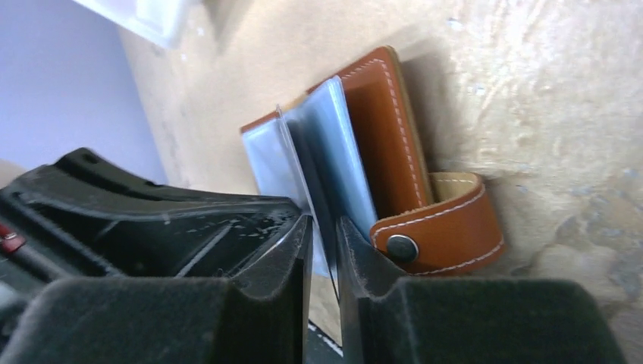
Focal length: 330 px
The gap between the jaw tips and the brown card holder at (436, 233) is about 6.7 centimeters.
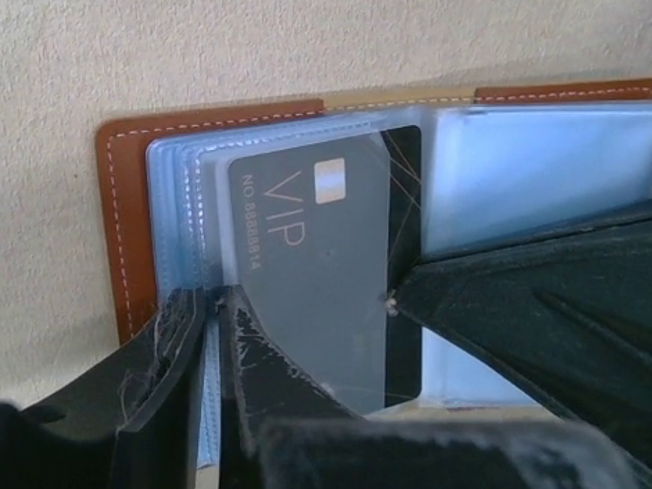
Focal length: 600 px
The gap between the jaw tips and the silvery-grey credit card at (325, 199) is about 3.9 centimeters.
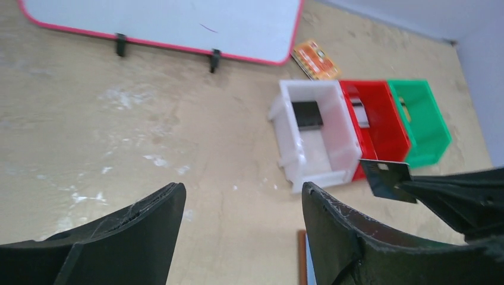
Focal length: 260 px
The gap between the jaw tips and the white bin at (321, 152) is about 37.0 centimeters.
